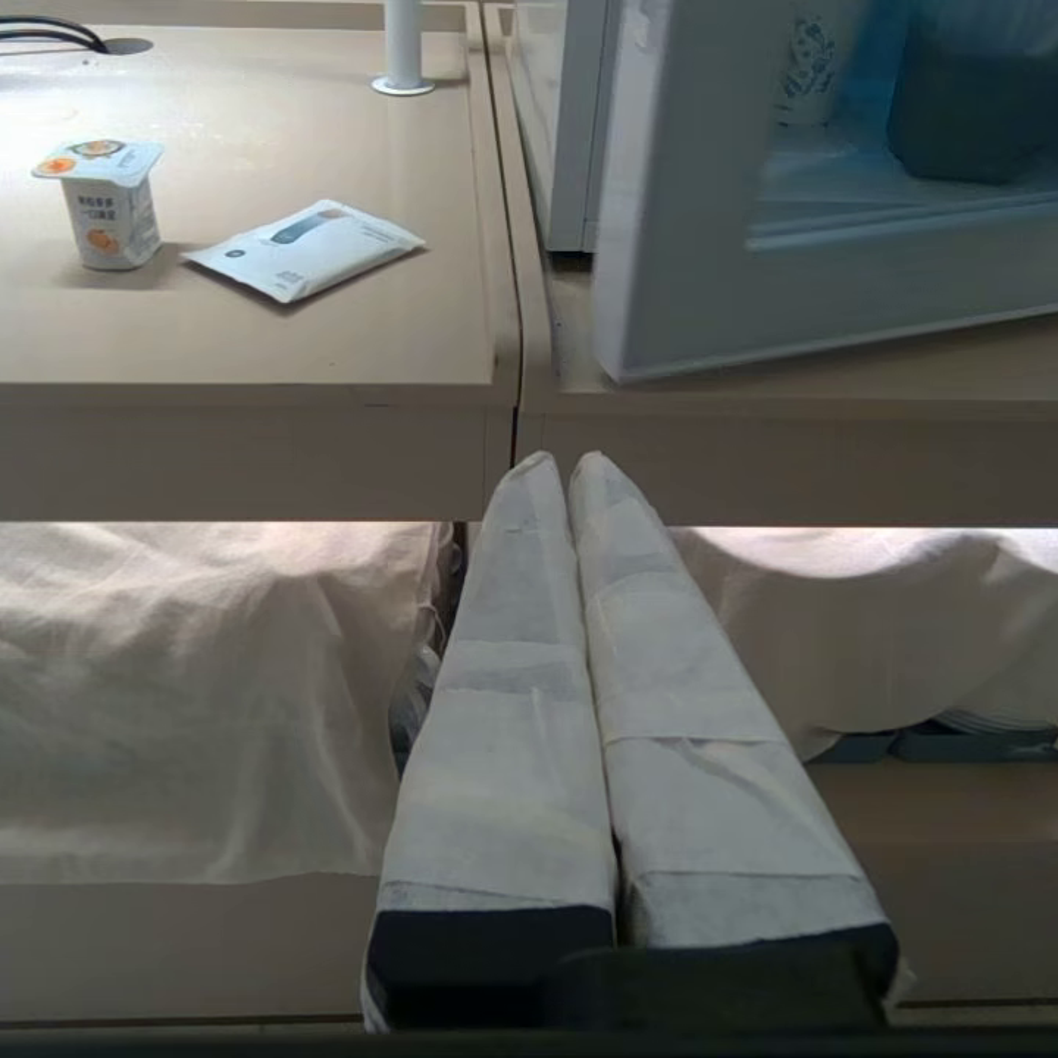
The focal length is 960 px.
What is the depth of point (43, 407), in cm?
50.0
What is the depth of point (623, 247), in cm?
47.0
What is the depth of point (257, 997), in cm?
102.0
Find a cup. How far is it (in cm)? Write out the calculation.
Location: (100, 202)
Endpoints: (96, 271), (98, 140)
Apparent size = √((98 − 96)² + (271 − 140)²) = 131 px
Actual size ≈ 7.6 cm
Distance from the camera = focal length × actual size / apparent size = 960 × 7.6 / 131 = 55.7 cm
